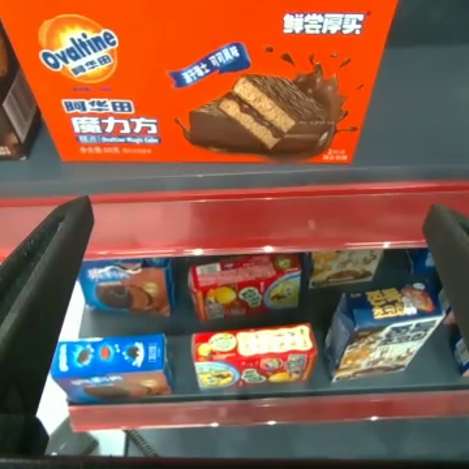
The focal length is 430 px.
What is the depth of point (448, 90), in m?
0.27
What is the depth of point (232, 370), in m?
0.47
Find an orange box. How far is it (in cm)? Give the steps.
Pixel: (173, 82)
Opposite edges: (29, 81), (374, 81)
Size in the image = 374 - 29 = 345 px
True size ≈ 15.5 cm
Distance from the camera = focal length × true size / size in the image = 430 × 15.5 / 345 = 19.3 cm
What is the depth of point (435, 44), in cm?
29.6
